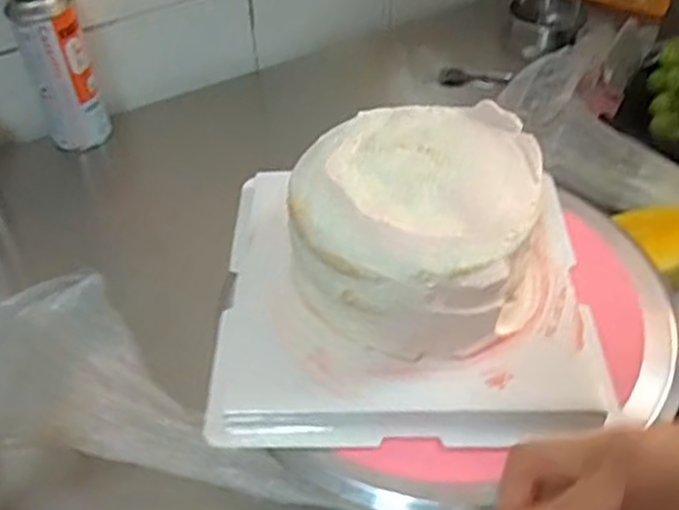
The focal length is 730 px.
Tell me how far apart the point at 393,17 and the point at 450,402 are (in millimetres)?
630

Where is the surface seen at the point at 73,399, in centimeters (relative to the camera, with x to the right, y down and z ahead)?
(-19.6, 10.6, 53.4)

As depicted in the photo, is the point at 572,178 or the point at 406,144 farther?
the point at 572,178

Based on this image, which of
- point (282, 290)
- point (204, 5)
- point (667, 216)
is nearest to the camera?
point (282, 290)

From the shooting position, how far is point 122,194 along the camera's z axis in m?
0.90

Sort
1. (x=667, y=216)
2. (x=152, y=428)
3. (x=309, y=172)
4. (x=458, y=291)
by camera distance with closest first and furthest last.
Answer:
1. (x=458, y=291)
2. (x=309, y=172)
3. (x=152, y=428)
4. (x=667, y=216)

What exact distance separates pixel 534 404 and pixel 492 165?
0.448ft

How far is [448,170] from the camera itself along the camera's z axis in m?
0.42

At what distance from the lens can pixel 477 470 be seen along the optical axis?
40.2 cm

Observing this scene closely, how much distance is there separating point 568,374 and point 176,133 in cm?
62.9

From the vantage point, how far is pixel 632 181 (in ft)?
2.24

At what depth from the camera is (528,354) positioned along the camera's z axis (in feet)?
1.40

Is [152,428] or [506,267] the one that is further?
[152,428]

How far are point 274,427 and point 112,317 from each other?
0.763 ft

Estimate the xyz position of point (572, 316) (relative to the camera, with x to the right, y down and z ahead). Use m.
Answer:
(0.142, 0.038, 0.453)

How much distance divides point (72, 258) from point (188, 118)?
223mm

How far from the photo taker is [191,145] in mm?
921

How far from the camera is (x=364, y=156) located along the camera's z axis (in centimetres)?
43.5

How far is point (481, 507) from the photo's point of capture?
1.289ft

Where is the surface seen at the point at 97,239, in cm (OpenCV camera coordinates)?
(-29.8, -1.9, 89.3)

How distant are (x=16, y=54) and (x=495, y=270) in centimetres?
58.0

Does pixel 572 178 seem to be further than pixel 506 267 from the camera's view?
Yes

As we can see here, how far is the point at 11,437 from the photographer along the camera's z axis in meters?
0.53
